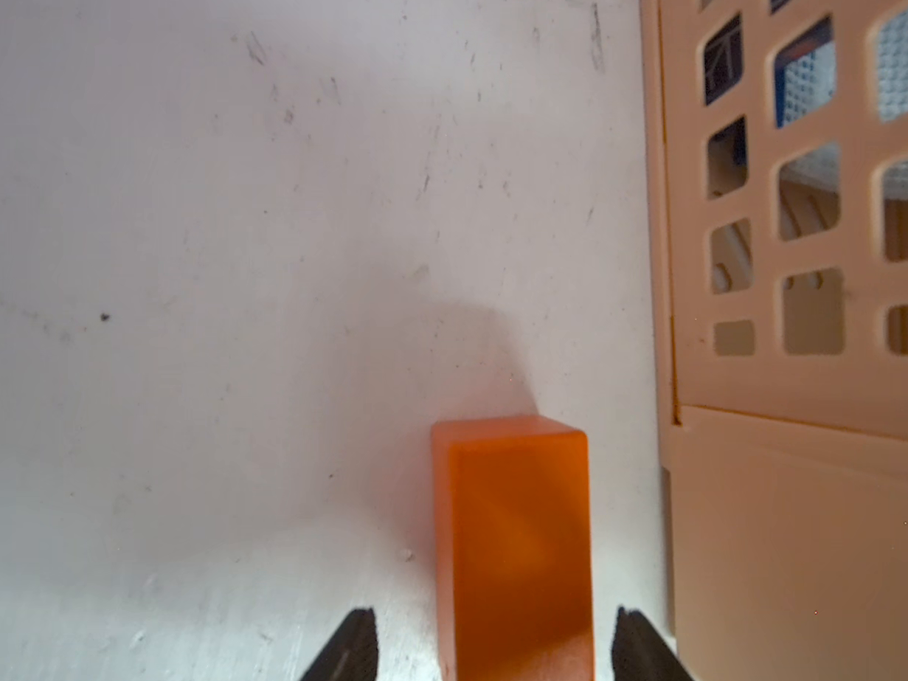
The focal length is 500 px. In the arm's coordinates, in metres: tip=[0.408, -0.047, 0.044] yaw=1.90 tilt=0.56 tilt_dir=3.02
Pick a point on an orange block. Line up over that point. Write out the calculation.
Orange block: at (510, 467)
Spot straight below the gripper: (490, 640)
Offset right in the image ≈ 0.004 m
Offset up in the image ≈ 0.030 m
Image right, in the arm's axes = (cos(yaw), sin(yaw)) = (cos(1.90), sin(1.90)) = (-0.323, 0.946)
Image up, in the arm's axes = (-sin(yaw), cos(yaw)) = (-0.946, -0.323)
Move = offset right × image right + offset up × image up = 0.004 × (-0.323, 0.946) + 0.030 × (-0.946, -0.323) = (-0.030, -0.006) m
Goal = tip + move = (0.408, -0.047) + (-0.030, -0.006) = (0.378, -0.053) m
Distance to move = √((-0.030)² + (-0.006)²) = 0.031 m
Lined up to begin with (within 0.02 m)? 0.031 ≥ 0.02, so no
